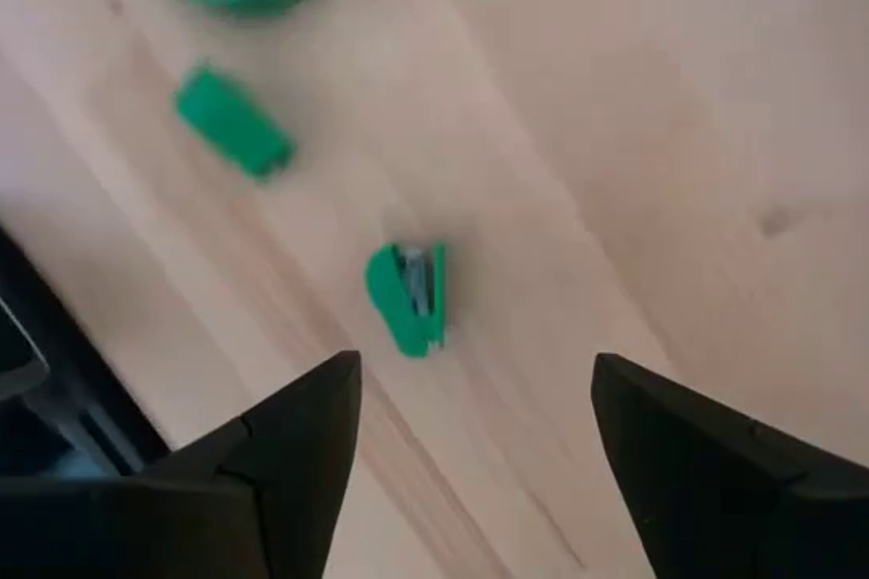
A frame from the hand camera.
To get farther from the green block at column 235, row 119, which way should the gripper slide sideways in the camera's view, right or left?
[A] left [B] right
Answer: B
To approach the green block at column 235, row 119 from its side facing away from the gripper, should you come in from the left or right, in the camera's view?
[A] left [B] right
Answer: A
